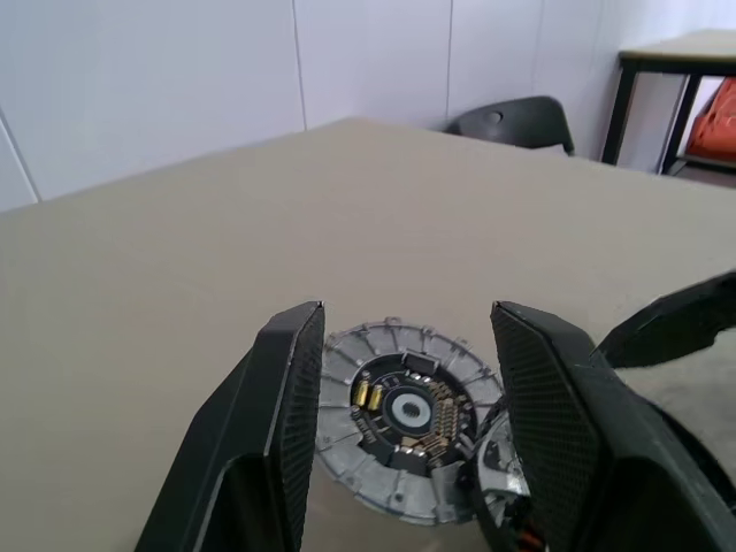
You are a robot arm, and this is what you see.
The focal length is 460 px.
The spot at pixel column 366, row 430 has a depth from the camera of 7.0 in.
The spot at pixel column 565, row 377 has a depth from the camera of 2.7 in.
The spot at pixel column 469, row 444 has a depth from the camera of 7.0 in.
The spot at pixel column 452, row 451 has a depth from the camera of 6.9 in.
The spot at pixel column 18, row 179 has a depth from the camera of 20.2 in.
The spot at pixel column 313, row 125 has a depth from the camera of 30.7 in.
